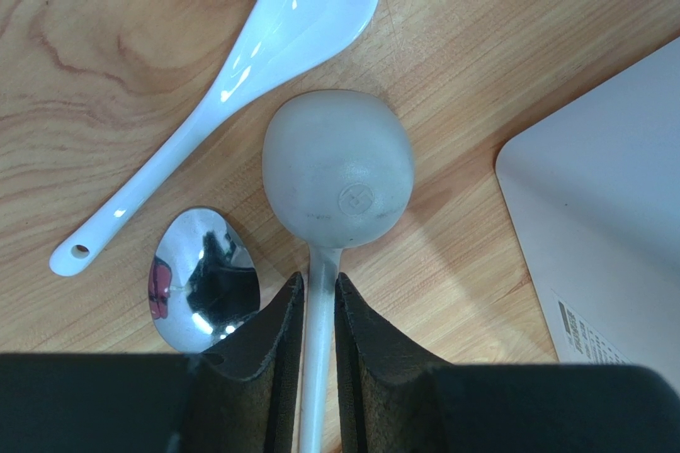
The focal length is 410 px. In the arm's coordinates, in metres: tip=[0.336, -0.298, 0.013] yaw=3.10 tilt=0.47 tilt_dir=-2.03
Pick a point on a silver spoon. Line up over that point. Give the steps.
Silver spoon: at (201, 279)
Spot straight below the gripper: (318, 282)
Gap right in the image ~ -0.040 m
Gap up in the image ~ 0.007 m
Image right, in the arm's axes = (cos(yaw), sin(yaw)) = (cos(3.10), sin(3.10)) = (-0.999, 0.042)
Image up, in the arm's axes = (-sin(yaw), cos(yaw)) = (-0.042, -0.999)
Move = gap right * image right + gap up * image up = -0.040 * (-0.999, 0.042) + 0.007 * (-0.042, -0.999) = (0.040, -0.009) m
New position = tip + move = (0.336, -0.298) + (0.040, -0.009) = (0.376, -0.307) m
Length of the move = sqrt(0.040**2 + (-0.009)**2) = 0.041 m
Lined up before moving (within 0.02 m)? 0.041 >= 0.02, so no
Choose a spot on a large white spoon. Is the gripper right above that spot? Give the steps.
Large white spoon: at (296, 33)
Spot straight below the gripper: (318, 282)
Gap right in the image ~ -0.007 m
Gap up in the image ~ 0.082 m
Image right, in the arm's axes = (cos(yaw), sin(yaw)) = (cos(3.10), sin(3.10)) = (-0.999, 0.042)
Image up, in the arm's axes = (-sin(yaw), cos(yaw)) = (-0.042, -0.999)
Move = gap right * image right + gap up * image up = -0.007 * (-0.999, 0.042) + 0.082 * (-0.042, -0.999) = (0.004, -0.082) m
New position = tip + move = (0.336, -0.298) + (0.004, -0.082) = (0.340, -0.380) m
Length of the move = sqrt(0.004**2 + (-0.082)**2) = 0.082 m
Lined up (within 0.02 m)? 0.082 >= 0.02, so no
